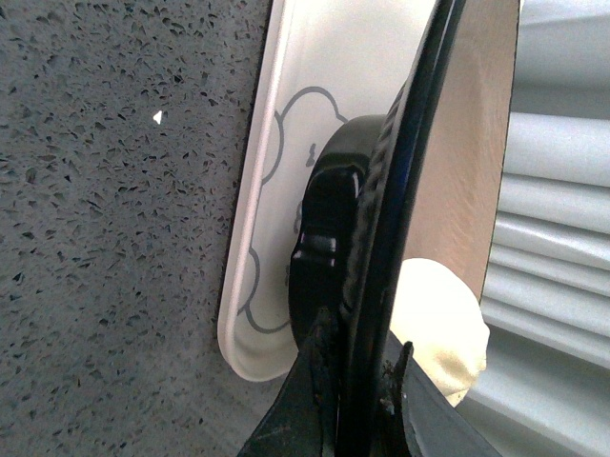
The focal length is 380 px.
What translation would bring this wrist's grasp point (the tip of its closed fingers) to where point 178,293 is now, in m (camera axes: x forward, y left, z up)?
(0.037, 0.054, 0.000)

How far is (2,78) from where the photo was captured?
83mm

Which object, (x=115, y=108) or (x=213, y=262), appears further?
(x=213, y=262)

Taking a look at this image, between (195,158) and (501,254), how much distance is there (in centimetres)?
34.6

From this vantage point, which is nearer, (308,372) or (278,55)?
(308,372)

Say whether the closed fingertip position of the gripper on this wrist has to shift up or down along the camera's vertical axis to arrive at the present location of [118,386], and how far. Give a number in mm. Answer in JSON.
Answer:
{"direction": "down", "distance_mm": 29}

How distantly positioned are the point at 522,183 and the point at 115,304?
14.58 inches

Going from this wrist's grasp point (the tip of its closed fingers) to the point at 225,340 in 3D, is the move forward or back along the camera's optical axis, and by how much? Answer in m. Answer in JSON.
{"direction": "forward", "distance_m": 0.046}

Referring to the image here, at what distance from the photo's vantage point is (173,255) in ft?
0.43

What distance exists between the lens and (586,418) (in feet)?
1.11

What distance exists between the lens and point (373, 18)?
0.18 meters

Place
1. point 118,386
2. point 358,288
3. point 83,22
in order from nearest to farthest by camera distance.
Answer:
point 358,288 < point 83,22 < point 118,386

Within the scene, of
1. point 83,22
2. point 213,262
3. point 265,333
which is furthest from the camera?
point 265,333

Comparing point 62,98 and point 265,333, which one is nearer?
point 62,98

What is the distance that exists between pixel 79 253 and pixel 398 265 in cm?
8.9

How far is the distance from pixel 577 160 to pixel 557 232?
6.6 cm

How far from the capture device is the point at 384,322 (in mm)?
66

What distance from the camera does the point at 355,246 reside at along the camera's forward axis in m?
0.07

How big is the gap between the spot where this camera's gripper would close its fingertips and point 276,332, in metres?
0.09

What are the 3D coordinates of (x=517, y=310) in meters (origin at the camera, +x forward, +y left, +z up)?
(0.369, -0.207, -0.076)

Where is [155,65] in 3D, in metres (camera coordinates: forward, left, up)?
(0.109, 0.043, 0.049)

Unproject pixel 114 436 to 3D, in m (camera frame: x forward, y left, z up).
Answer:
(0.131, 0.066, -0.071)

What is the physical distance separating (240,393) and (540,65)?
0.40 m

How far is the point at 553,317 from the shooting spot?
0.34 meters

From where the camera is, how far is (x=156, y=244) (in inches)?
4.92

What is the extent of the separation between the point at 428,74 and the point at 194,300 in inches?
4.54

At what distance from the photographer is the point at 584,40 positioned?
1.090 ft
